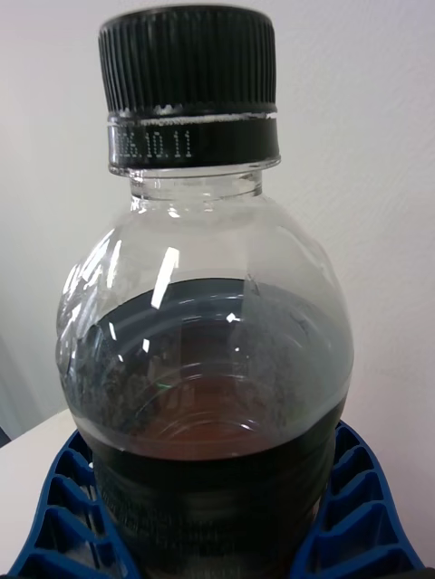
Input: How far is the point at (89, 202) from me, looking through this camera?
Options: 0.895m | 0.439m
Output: 0.439m
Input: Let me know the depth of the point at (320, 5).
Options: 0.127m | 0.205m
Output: 0.205m
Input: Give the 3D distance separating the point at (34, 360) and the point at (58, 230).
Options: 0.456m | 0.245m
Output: 0.456m
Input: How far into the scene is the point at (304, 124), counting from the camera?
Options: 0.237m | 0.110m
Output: 0.237m
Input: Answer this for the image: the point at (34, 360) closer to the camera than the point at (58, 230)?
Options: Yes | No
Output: No
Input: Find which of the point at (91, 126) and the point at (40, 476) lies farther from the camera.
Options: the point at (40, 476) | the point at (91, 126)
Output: the point at (40, 476)
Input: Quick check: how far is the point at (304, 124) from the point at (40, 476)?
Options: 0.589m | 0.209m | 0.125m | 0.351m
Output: 0.589m
